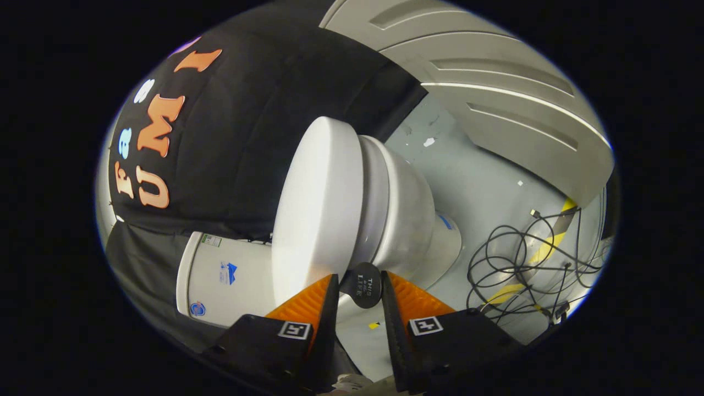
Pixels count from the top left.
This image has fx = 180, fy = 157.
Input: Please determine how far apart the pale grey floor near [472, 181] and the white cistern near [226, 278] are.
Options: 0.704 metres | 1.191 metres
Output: 0.704 metres
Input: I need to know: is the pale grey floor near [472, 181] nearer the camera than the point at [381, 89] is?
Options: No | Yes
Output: Yes
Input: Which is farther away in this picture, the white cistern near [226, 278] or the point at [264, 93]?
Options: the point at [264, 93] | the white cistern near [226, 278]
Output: the point at [264, 93]
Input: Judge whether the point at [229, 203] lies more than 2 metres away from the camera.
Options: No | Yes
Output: No
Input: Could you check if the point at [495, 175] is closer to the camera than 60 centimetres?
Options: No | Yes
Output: Yes
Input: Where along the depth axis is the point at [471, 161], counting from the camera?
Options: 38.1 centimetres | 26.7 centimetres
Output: 38.1 centimetres
